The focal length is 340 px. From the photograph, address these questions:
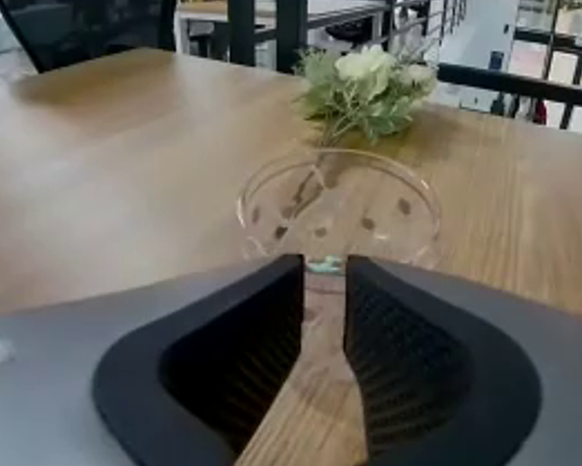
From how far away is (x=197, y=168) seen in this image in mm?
333

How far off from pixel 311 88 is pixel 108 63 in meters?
0.513

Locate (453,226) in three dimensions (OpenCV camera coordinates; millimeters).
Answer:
(128, 1, 257)

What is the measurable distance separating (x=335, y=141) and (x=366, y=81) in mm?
80

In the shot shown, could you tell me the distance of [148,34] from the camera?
76.7 cm

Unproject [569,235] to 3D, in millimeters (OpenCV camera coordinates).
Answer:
(225, 20, 234)

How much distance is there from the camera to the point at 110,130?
390 mm

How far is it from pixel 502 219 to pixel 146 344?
278 mm

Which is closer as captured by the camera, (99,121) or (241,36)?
(99,121)

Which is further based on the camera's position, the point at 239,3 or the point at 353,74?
the point at 239,3

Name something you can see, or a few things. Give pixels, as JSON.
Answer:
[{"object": "cup", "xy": [398, 221]}]

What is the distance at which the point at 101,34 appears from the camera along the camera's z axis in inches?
28.93

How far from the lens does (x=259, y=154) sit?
35.1cm

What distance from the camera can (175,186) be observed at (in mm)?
311

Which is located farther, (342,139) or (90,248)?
(342,139)

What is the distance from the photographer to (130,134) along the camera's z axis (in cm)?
38.2

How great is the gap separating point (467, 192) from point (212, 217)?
0.731ft

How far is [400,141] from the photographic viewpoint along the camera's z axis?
0.360 meters
